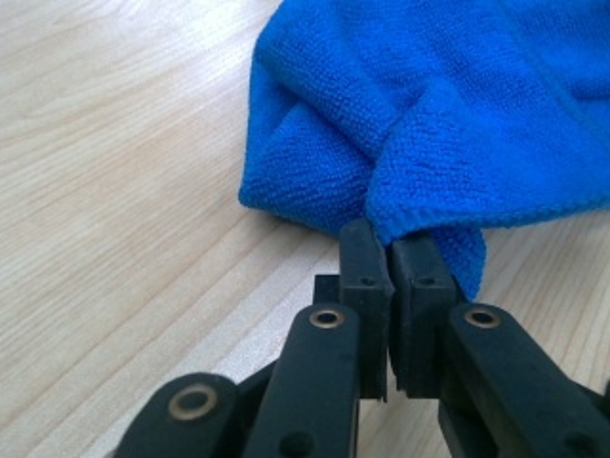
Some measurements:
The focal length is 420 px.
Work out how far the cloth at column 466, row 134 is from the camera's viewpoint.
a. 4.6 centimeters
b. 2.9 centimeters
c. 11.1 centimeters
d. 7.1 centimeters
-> c. 11.1 centimeters
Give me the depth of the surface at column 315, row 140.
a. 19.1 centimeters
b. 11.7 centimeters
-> b. 11.7 centimeters
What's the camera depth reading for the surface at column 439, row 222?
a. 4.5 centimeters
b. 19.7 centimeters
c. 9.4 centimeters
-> c. 9.4 centimeters
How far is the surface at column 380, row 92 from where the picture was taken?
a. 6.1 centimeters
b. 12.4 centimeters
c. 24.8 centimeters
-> b. 12.4 centimeters
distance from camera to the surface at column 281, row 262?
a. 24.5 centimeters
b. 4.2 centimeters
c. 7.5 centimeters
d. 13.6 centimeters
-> d. 13.6 centimeters
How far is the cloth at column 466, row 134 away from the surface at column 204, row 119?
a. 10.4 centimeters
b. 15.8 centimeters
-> a. 10.4 centimeters
